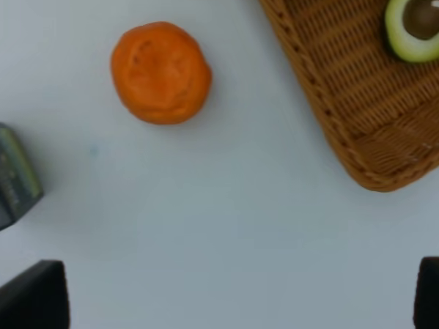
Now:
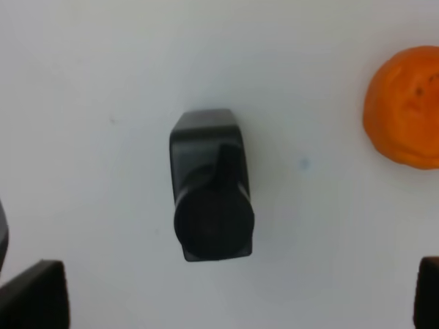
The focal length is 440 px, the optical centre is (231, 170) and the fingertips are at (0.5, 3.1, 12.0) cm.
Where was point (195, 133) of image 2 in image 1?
out of view
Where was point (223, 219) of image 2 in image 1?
out of view
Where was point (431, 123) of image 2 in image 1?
[156, 82]
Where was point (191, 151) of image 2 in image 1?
out of view
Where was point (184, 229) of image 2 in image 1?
out of view
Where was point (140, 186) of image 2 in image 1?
out of view
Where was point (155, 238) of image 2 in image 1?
out of view
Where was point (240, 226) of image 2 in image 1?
out of view
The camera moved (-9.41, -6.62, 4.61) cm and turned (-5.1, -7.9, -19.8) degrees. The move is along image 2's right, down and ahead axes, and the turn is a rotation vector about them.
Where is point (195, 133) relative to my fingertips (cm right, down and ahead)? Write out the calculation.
Match in image 1: out of view, so can't triangulate
Depth by eye ≈ 21.4 cm
Right of the camera = (x - centre x) · depth / focal length = (195 - 231) · 21.4 / 440 = -1.8 cm
Down from the camera = (y - centre y) · depth / focal length = (133 - 170) · 21.4 / 440 = -1.8 cm
From the fingertips = (right, down, depth) - fingertips = (-1.8, -1.8, 21.4) - (0.5, 3.1, 12.0) = (-2.3, -4.9, 9.4) cm
Between the fingers? no
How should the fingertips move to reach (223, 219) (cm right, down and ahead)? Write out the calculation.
Match in image 1: out of view, so can't triangulate
Depth by eye ≈ 17.5 cm
Right of the camera = (x - centre x) · depth / focal length = (223 - 231) · 17.5 / 440 = -0.3 cm
Down from the camera = (y - centre y) · depth / focal length = (219 - 170) · 17.5 / 440 = 1.9 cm
From the fingertips = (right, down, depth) - fingertips = (-0.3, 1.9, 17.5) - (0.5, 3.1, 12.0) = (-0.8, -1.2, 5.5) cm
Between the fingers? no
